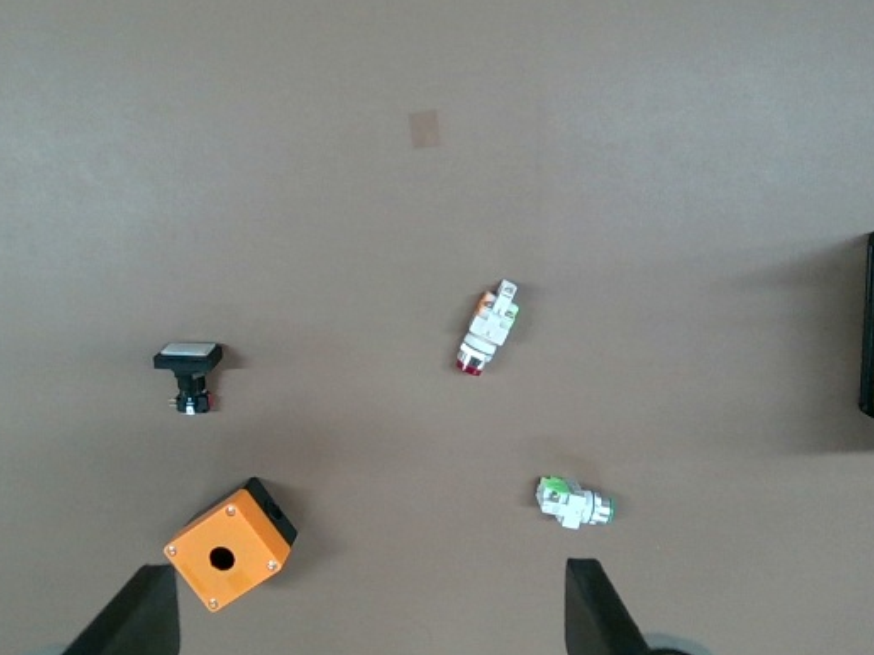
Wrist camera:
Question: gripper pushed 800 mm where it points... still short of the orange box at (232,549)? Answer yes or no.
Answer: no

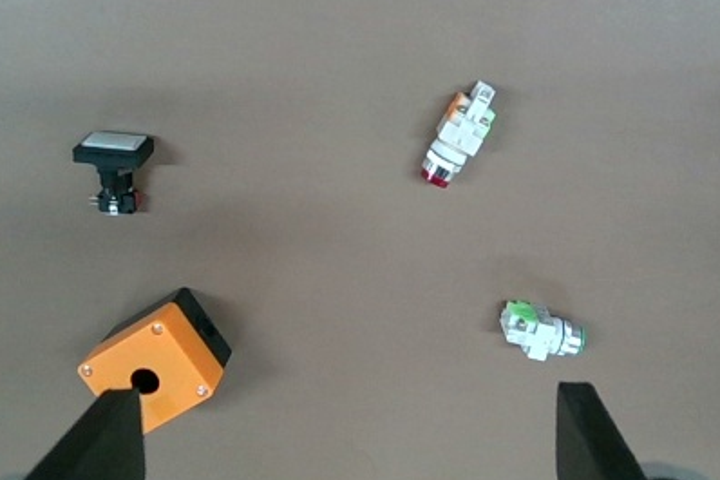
Question: gripper pushed 700 mm where it points... still short of the orange box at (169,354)? Answer yes or no.
Answer: no

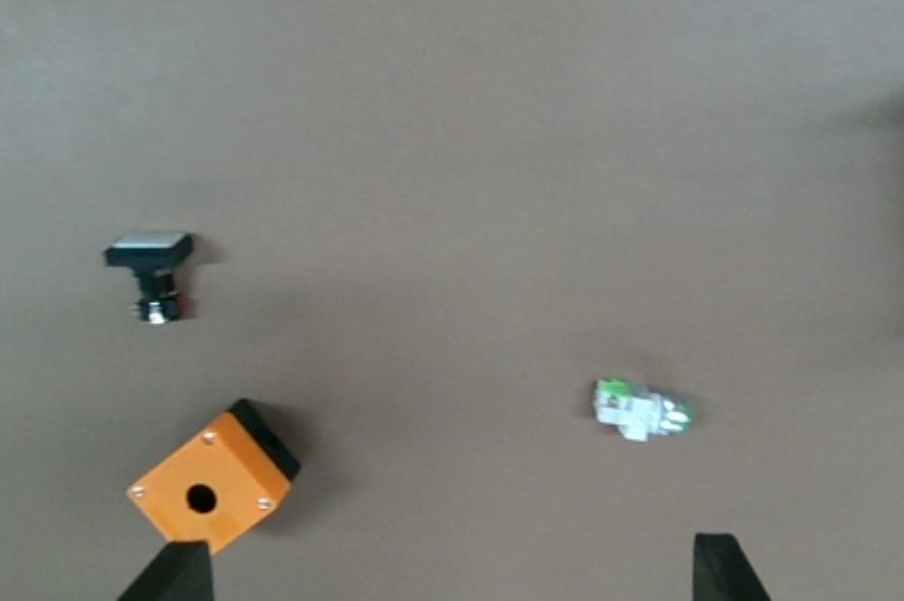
Question: gripper pushed 220 mm where it points... still short of the orange box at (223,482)? Answer yes or no.
Answer: yes

